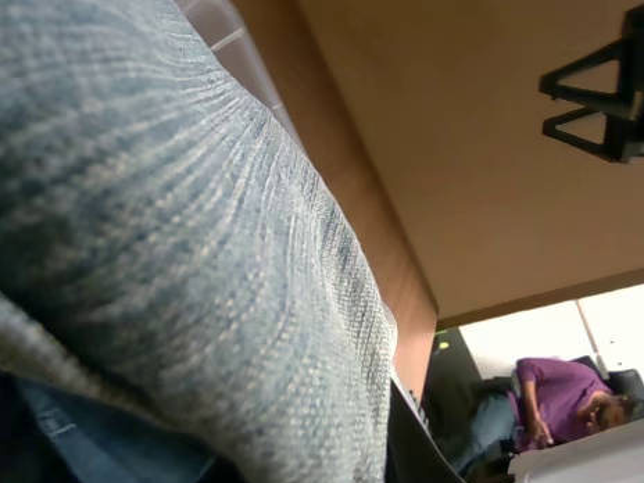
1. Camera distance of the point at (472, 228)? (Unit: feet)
About 3.0 feet
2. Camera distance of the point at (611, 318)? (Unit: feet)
About 6.6 feet
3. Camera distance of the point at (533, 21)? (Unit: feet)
About 2.4 feet
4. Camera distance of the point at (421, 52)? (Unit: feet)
About 2.6 feet
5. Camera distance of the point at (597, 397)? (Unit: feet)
About 6.4 feet
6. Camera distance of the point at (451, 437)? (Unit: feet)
About 6.2 feet
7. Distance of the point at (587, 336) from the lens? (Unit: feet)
About 6.9 feet
